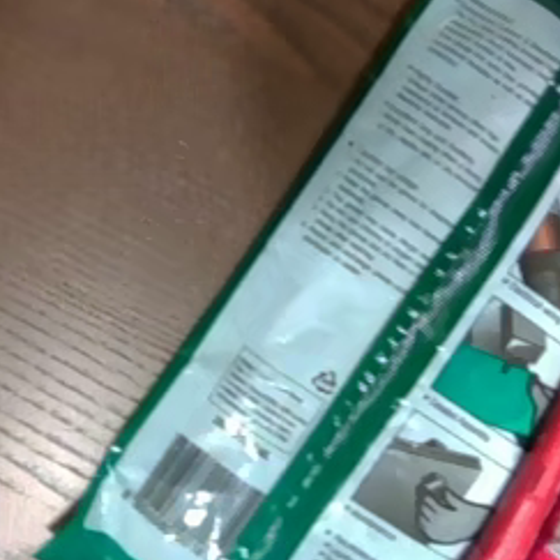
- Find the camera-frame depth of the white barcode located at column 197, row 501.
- 25.7 cm
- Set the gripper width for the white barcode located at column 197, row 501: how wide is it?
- 3.7 cm
